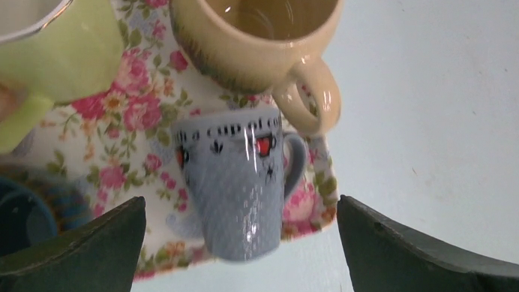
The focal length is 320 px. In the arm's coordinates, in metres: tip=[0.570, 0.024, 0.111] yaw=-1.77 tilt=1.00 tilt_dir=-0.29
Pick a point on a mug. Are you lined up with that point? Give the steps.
Mug: at (228, 142)
Going straight down, the gripper lands at: (234, 205)
Gap right in the picture ≈ -0.005 m
Gap up in the picture ≈ 0.033 m
Picture right, in the arm's axes = (cos(yaw), sin(yaw)) = (cos(-1.77), sin(-1.77)) = (-0.198, -0.980)
Picture up, in the arm's axes = (-sin(yaw), cos(yaw)) = (0.980, -0.198)
Move = gap right × picture right + gap up × picture up = -0.005 × (-0.198, -0.980) + 0.033 × (0.980, -0.198) = (0.033, -0.002) m
New position = tip + move = (0.570, 0.024) + (0.033, -0.002) = (0.603, 0.022) m
Distance to move = √(0.033² + (-0.002)²) = 0.033 m
Lined up (within 0.02 m)? 0.033 ≥ 0.02, so no
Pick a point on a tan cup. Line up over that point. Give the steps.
Tan cup: at (237, 13)
Going straight down, the gripper lands at: (234, 205)
Gap right in the picture ≈ 0.007 m
Gap up in the picture ≈ 0.144 m
Picture right, in the arm's axes = (cos(yaw), sin(yaw)) = (cos(-1.77), sin(-1.77)) = (-0.198, -0.980)
Picture up, in the arm's axes = (-sin(yaw), cos(yaw)) = (0.980, -0.198)
Move = gap right × picture right + gap up × picture up = 0.007 × (-0.198, -0.980) + 0.144 × (0.980, -0.198) = (0.140, -0.035) m
New position = tip + move = (0.570, 0.024) + (0.140, -0.035) = (0.710, -0.011) m
Distance to move = √(0.140² + (-0.035)²) = 0.144 m
Lined up already (within 0.02 m)? 0.144 ≥ 0.02, so no
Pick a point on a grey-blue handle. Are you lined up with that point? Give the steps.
Grey-blue handle: at (301, 159)
Going straight down, the gripper lands at: (234, 205)
Gap right in the picture ≈ 0.057 m
Gap up in the picture ≈ 0.034 m
Picture right, in the arm's axes = (cos(yaw), sin(yaw)) = (cos(-1.77), sin(-1.77)) = (-0.198, -0.980)
Picture up, in the arm's axes = (-sin(yaw), cos(yaw)) = (0.980, -0.198)
Move = gap right × picture right + gap up × picture up = 0.057 × (-0.198, -0.980) + 0.034 × (0.980, -0.198) = (0.022, -0.063) m
New position = tip + move = (0.570, 0.024) + (0.022, -0.063) = (0.592, -0.039) m
Distance to move = √(0.022² + (-0.063)²) = 0.067 m
Lined up (within 0.02 m)? 0.067 ≥ 0.02, so no
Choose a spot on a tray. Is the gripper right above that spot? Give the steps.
Tray: at (100, 141)
Going straight down, the gripper lands at: (234, 205)
Gap right in the picture ≈ -0.090 m
Gap up in the picture ≈ 0.044 m
Picture right, in the arm's axes = (cos(yaw), sin(yaw)) = (cos(-1.77), sin(-1.77)) = (-0.198, -0.980)
Picture up, in the arm's axes = (-sin(yaw), cos(yaw)) = (0.980, -0.198)
Move = gap right × picture right + gap up × picture up = -0.090 × (-0.198, -0.980) + 0.044 × (0.980, -0.198) = (0.061, 0.079) m
New position = tip + move = (0.570, 0.024) + (0.061, 0.079) = (0.631, 0.103) m
Distance to move = √(0.061² + 0.079²) = 0.100 m
Lined up (within 0.02 m)? 0.100 ≥ 0.02, so no
